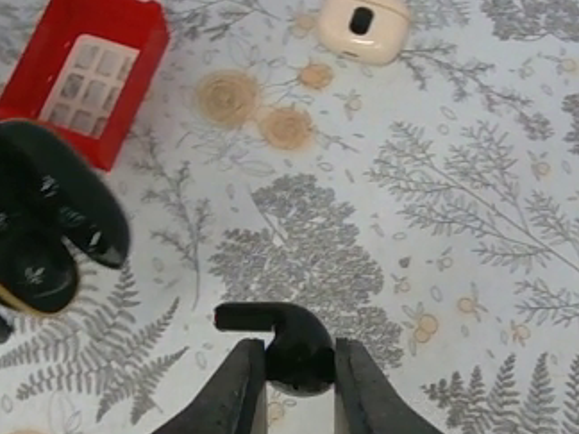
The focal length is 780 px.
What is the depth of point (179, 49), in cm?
47.4
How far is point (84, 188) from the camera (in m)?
0.206
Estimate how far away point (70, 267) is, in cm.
21.6
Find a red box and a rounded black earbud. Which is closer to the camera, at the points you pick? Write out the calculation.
Red box: pixel (104, 65), depth ≈ 46.6 cm
Rounded black earbud: pixel (299, 352), depth ≈ 14.6 cm
Compare the depths: 14.6 < 46.6
Closer: rounded black earbud
